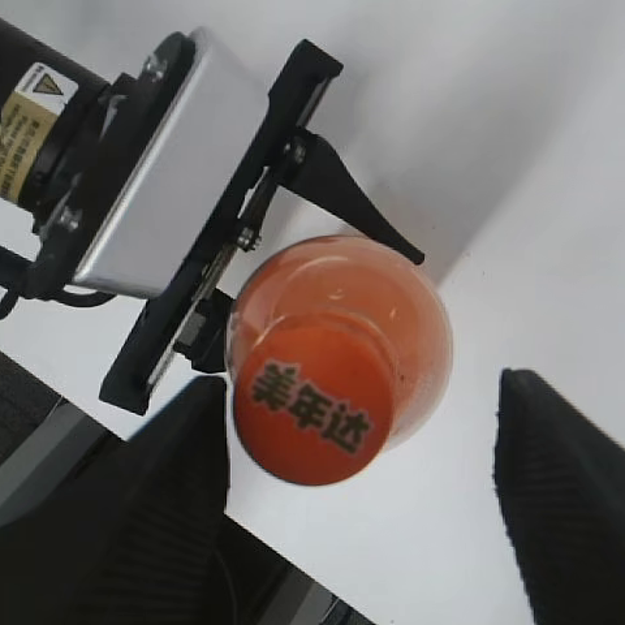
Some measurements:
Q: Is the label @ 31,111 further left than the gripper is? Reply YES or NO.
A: YES
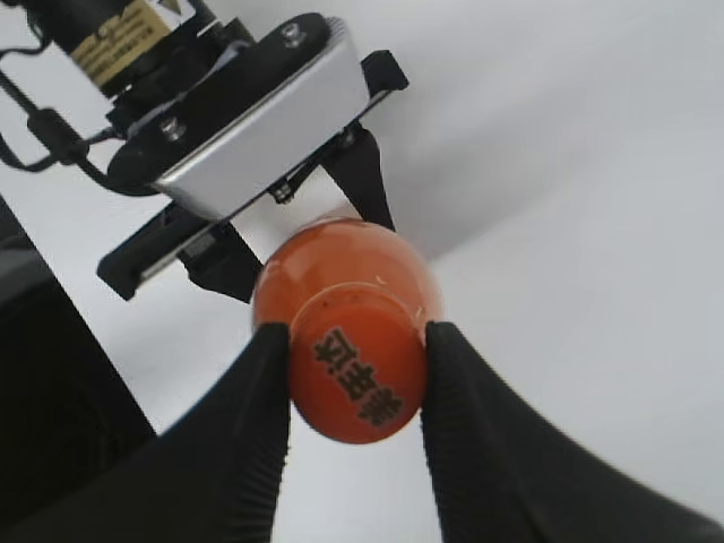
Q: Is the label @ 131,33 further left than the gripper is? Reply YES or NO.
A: YES
